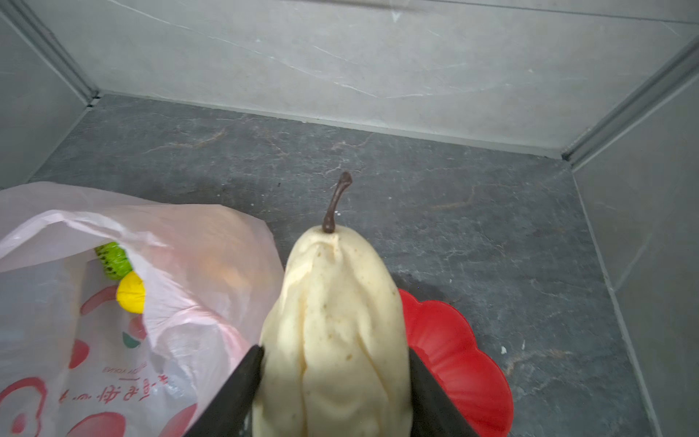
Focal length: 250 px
In this image, the depth of the fake pear @ column 333, row 303 is roughly 0.077 metres.
Comparing the point at column 134, row 421 and the point at column 93, row 173, the smaller distance from the camera belongs to the point at column 134, row 421.
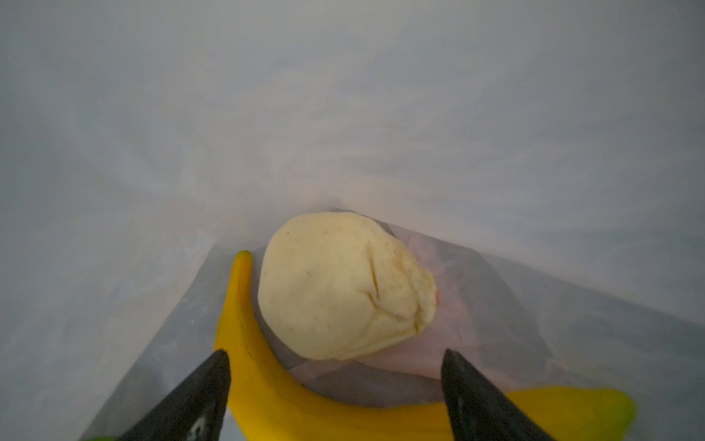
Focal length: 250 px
In this image, the depth of the point at column 525, row 37 is roughly 0.195 metres.
Comparing the point at column 612, row 208 and the point at column 599, row 71, the smaller distance from the camera belongs to the point at column 612, row 208.
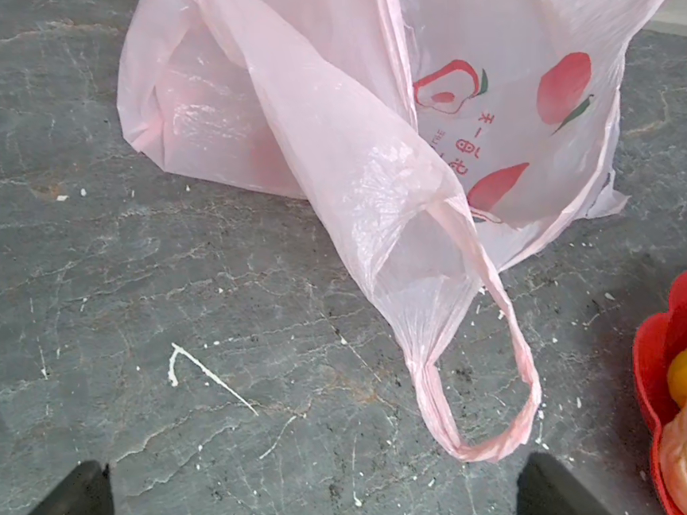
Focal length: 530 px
In this image, the depth of the pale-pink plastic bag @ column 487, row 68 is roughly 0.485 metres.
Comparing the point at column 180, row 217 and the point at column 290, row 89, the smaller distance from the camera belongs to the point at column 290, row 89.
